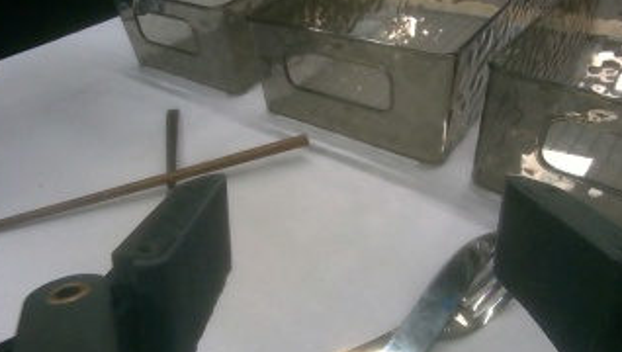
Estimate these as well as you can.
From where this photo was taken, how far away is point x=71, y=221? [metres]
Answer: About 0.268 m.
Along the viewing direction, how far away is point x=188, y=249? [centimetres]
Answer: That's 7.5 cm.
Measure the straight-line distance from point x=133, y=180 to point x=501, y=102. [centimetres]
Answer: That's roughly 23.5 cm.
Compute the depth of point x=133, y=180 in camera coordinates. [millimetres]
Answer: I'd estimate 294 mm.
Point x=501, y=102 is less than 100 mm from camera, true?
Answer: no
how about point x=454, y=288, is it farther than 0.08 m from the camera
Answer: yes
